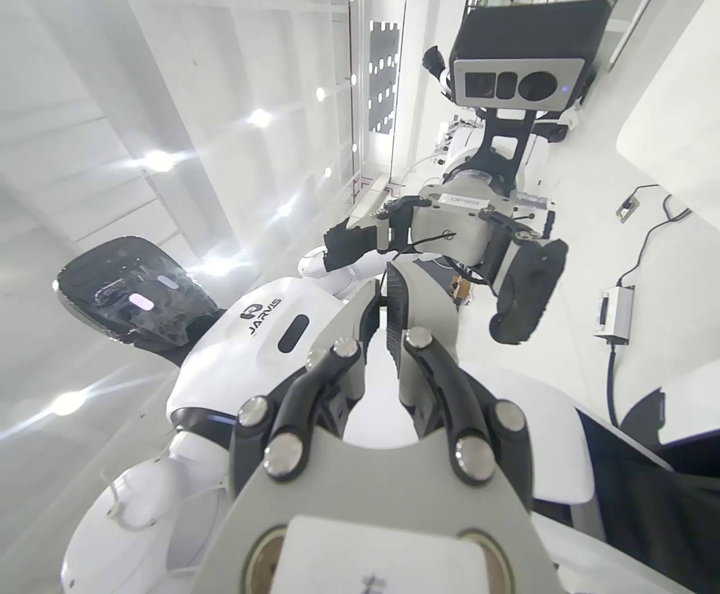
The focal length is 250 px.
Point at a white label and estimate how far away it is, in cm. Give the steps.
Location: (326, 556)
Opposite edges: (281, 554), (483, 554)
Size in the image = 483 - 281 = 202 px
Actual size ≈ 3.7 cm
Depth = focal length * actual size / size in the image = 250 * 3.7 / 202 = 4.6 cm
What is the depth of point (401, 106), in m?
6.522
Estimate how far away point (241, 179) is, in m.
4.569
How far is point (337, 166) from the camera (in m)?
6.789
